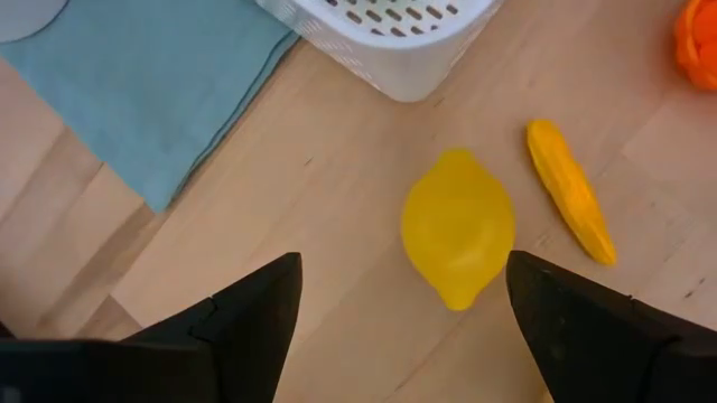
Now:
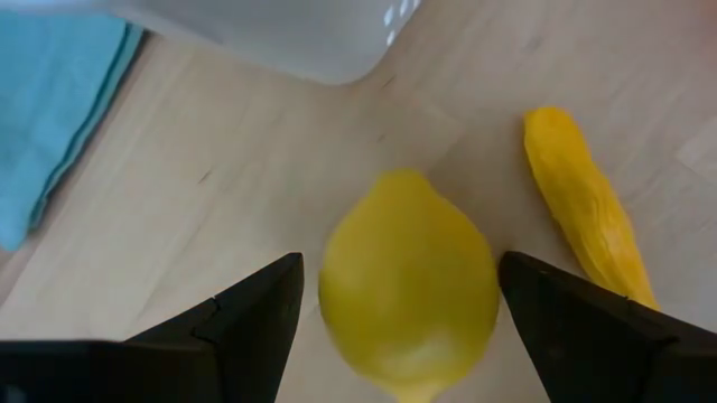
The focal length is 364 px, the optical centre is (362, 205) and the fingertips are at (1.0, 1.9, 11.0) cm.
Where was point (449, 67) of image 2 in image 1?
[479, 94]
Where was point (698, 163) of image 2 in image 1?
[634, 156]
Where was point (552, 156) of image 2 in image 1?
[545, 148]
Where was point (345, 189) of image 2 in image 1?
[408, 170]
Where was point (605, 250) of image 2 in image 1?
[580, 207]
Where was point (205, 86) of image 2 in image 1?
[315, 101]
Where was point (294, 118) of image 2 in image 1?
[374, 124]
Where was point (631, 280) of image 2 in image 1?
[597, 231]
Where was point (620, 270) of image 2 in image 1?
[589, 220]
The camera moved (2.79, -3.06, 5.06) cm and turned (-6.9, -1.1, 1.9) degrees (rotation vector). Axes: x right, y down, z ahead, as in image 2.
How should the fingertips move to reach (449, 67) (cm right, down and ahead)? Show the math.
Match in image 1: (479, 94)
Lens distortion: small
Without the rotation = (479, 94) rotated by (6.9, 1.1, -1.9) degrees = (488, 39)
Parallax in x = 488 - 449 = 39 px
Pixels from centre = 488 - 362 = 126 px
Depth = (focal length * move right - pixels from centre * move ahead) / parallax = (364 * 2.79 - 126 * 5.06) / 39 = (1015.56 - 637.56) / 39 = 378 / 39 = 9.7 cm
Right of the camera = (x - centre x) * depth / focal length = (449 - 362) * 9.7 / 364 = 2.3 cm
Down from the camera = (y - centre y) * depth / focal length = (67 - 205) * 9.7 / 364 = -3.7 cm
Offset = (right, down, depth) - fingertips = (2.3, -3.7, 9.7) - (1.0, 1.9, 11.0) = (1.3, -5.6, -1.3) cm
If I closed now, would that point be between the fingertips? no
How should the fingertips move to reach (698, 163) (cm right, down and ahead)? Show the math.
Match in image 1: (634, 156)
Lens distortion: small
Without the rotation = (634, 156) rotated by (6.9, 1.1, -1.9) degrees = (650, 100)
Parallax in y = 100 - 163 = -63 px
Pixels from centre = 100 - 205 = -105 px
Depth = (focal length * move down - pixels from centre * move ahead) / parallax = (364 * (-3.06) - (-105) * 5.06) / (-63) = (-1113.84 - (-531.3)) / (-63) = -582.54 / (-63) = 9.2 cm
Right of the camera = (x - centre x) * depth / focal length = (698 - 362) * 9.2 / 364 = 8.5 cm
Down from the camera = (y - centre y) * depth / focal length = (163 - 205) * 9.2 / 364 = -1.1 cm
Offset = (right, down, depth) - fingertips = (8.5, -1.1, 9.2) - (1.0, 1.9, 11.0) = (7.5, -3.0, -1.8) cm
If I closed now, would that point be between the fingertips? no
